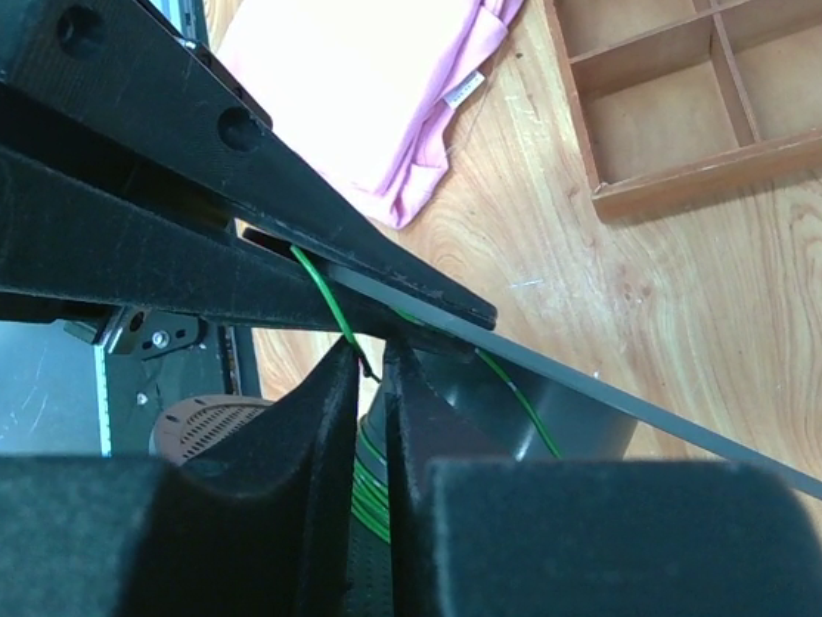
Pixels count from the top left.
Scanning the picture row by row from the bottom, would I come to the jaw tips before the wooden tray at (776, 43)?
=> yes
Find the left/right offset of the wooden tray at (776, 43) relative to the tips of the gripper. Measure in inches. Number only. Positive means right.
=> +9
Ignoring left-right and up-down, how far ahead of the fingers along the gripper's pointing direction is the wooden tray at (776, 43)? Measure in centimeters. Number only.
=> 27
